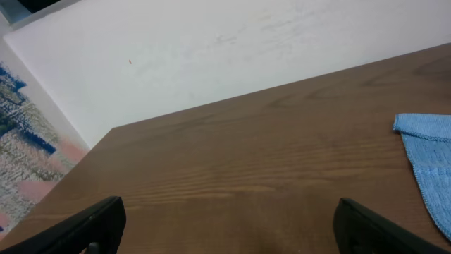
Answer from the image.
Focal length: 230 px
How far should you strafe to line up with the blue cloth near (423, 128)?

right: 272 millimetres

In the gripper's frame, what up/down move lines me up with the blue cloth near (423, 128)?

down: 66 millimetres

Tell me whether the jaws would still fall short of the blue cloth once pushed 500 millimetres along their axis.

no

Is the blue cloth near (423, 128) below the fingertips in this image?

no

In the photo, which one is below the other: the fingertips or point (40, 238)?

point (40, 238)

